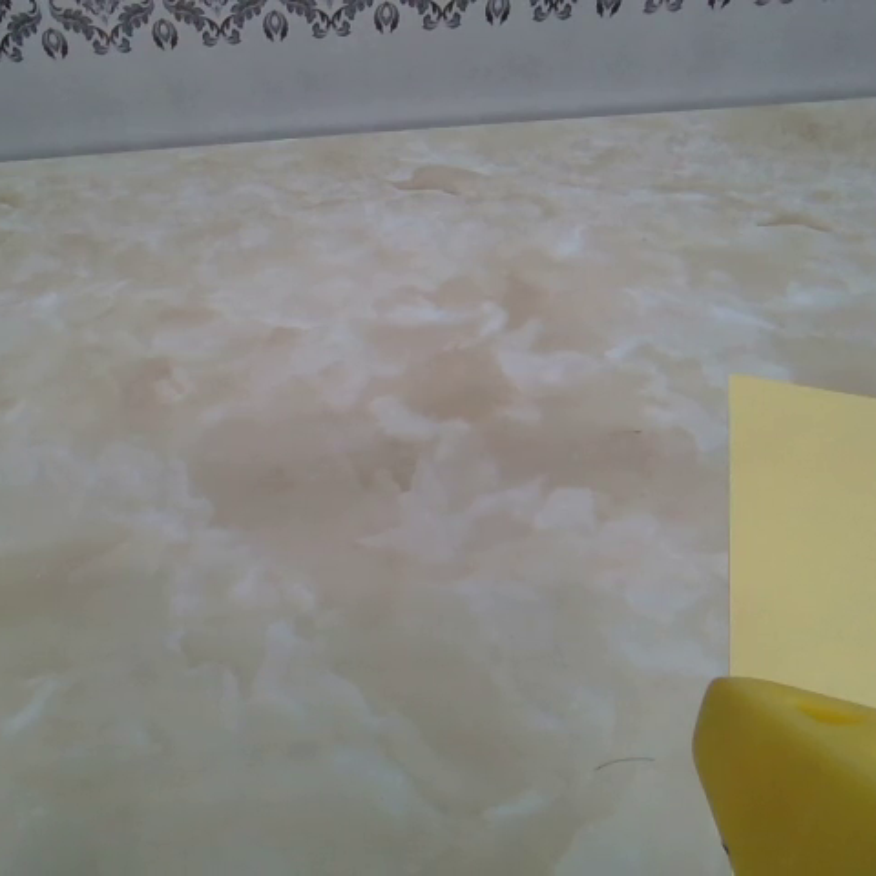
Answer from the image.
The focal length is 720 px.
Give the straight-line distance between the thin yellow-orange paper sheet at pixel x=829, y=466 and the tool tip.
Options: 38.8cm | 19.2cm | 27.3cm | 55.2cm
19.2cm
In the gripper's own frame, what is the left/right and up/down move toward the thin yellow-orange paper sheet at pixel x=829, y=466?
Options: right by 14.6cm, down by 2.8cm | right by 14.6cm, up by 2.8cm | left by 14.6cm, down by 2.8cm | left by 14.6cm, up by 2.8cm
right by 14.6cm, down by 2.8cm
